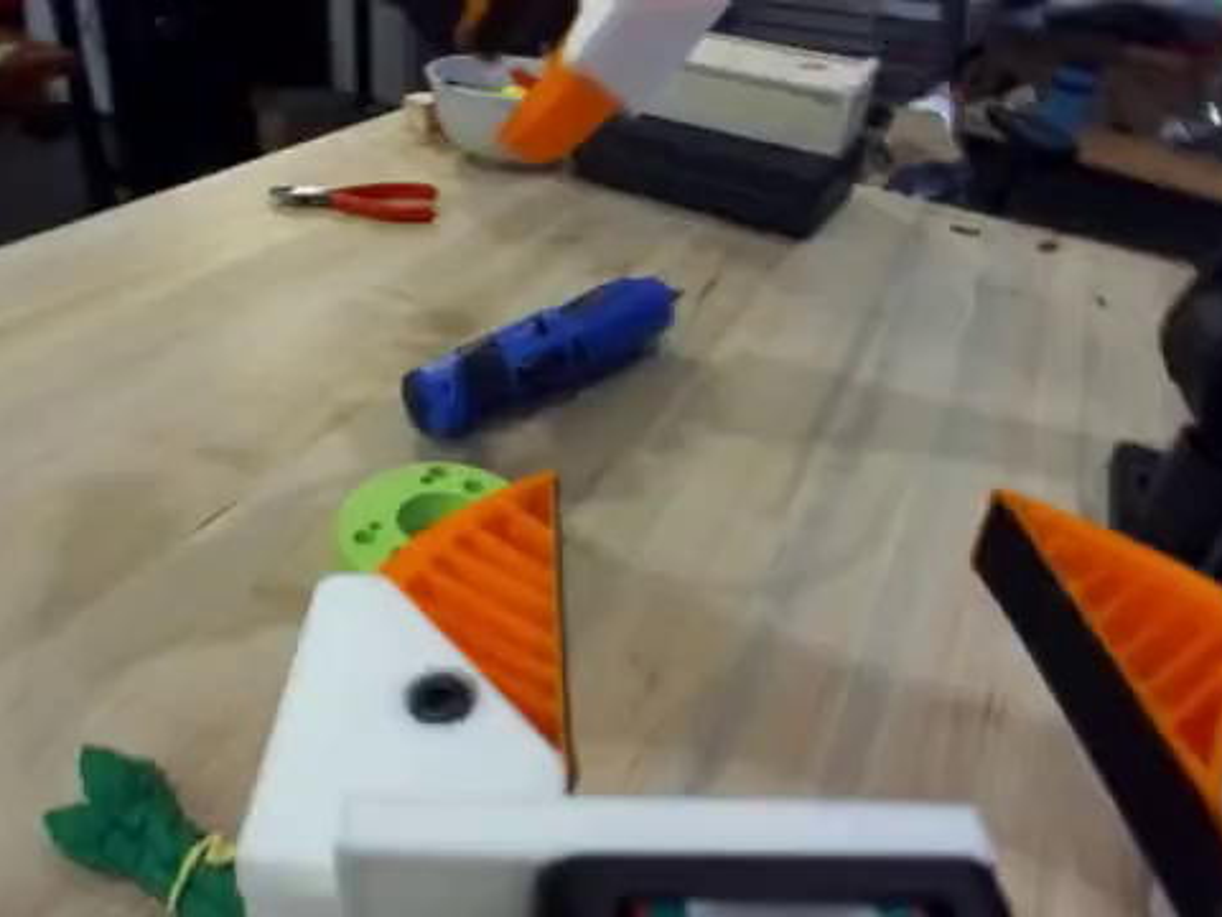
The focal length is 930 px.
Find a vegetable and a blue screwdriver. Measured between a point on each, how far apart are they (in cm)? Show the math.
Vegetable: pixel (131, 829), depth ≈ 28.3 cm
Blue screwdriver: pixel (551, 355), depth ≈ 51.7 cm
Difference across the image ≈ 21.5 cm
Depth difference = 51.7 − 28.3 = 23.4 cm
Straight-line distance = √(difference across the image² + depth difference²) = √(21.5² + 23.4²) = 31.8 cm
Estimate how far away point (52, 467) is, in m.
0.45
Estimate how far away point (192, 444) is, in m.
0.47
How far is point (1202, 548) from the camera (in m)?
0.43
